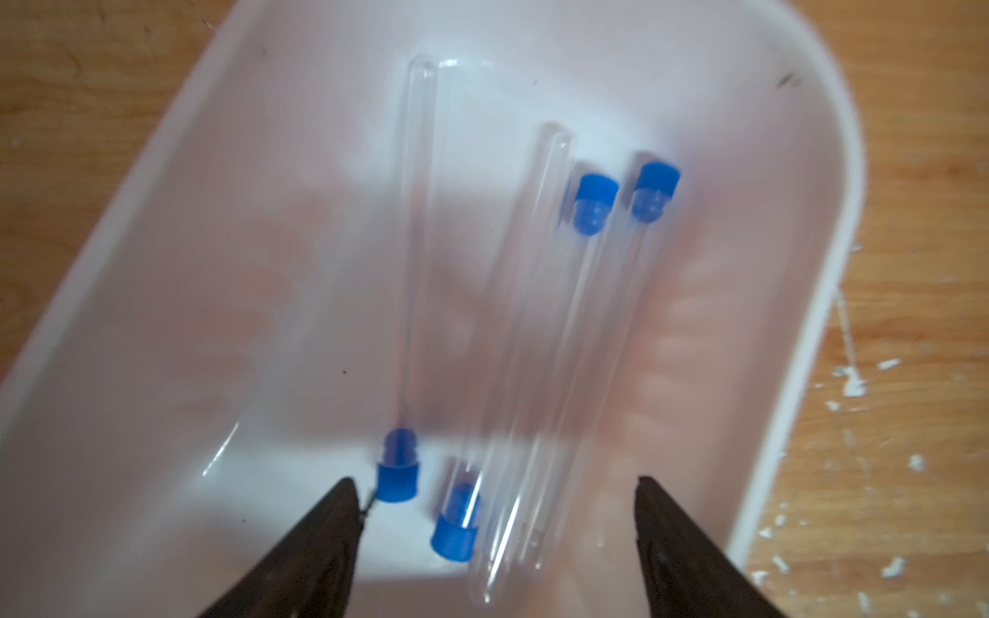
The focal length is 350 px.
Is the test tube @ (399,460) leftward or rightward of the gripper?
Left.

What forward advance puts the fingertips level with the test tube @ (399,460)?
3.2 cm.

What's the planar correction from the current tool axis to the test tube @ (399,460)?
3.9 cm left, then 2.6 cm down.

